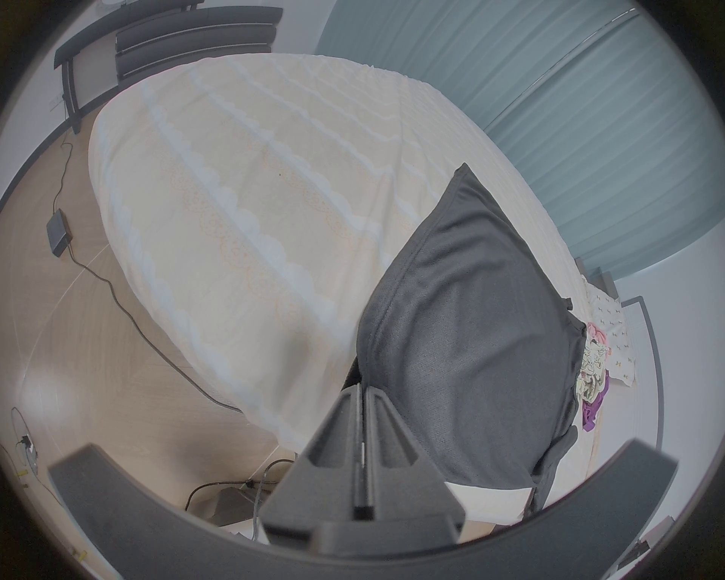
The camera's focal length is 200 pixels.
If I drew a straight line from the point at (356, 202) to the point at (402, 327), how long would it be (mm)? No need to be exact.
It's about 119 mm.
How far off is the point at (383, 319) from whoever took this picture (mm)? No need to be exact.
Close to 140 mm.
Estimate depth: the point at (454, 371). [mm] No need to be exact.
The depth is 151 mm.
